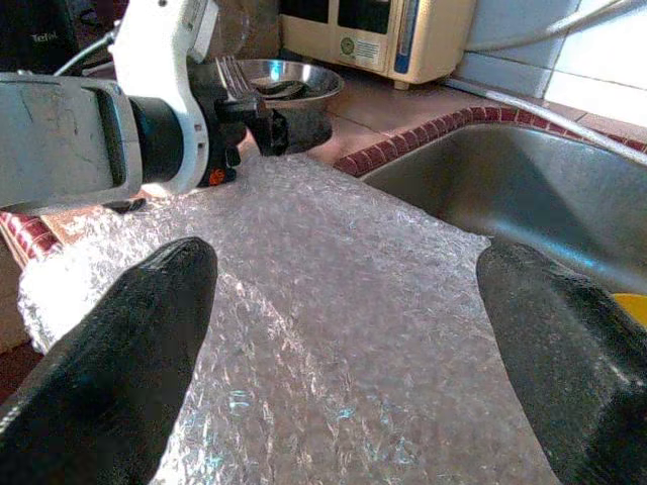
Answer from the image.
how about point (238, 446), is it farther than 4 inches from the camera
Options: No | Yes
Yes
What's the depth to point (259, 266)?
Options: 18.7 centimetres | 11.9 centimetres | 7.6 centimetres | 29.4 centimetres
18.7 centimetres
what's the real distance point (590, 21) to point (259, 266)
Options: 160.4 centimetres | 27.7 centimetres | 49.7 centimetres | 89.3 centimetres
49.7 centimetres
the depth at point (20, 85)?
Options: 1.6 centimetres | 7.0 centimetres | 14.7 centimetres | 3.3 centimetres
14.7 centimetres
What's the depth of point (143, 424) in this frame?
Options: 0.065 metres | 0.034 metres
0.065 metres
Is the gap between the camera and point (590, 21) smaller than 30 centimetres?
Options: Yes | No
No
